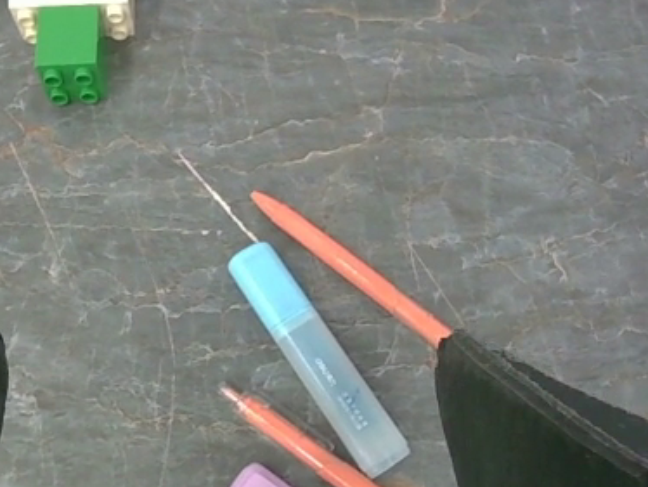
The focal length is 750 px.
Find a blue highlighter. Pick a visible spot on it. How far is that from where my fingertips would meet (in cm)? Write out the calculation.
Where the fingertips would meet: pixel (220, 343), depth ≈ 15.0 cm
Blue highlighter: pixel (376, 446), depth ≈ 32.2 cm
Ahead = object depth - fingertip depth = 32.2 - 15.0 = 17.2 cm
Right of the fingertips ≈ 6.5 cm
Down from the fingertips ≈ 6.4 cm
Distance = √(ahead² + right² + down²) = √(17.2² + 6.5² + 6.4²) = 19.5 cm
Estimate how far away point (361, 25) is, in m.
0.428
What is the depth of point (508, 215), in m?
0.380
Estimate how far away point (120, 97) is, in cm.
40.9
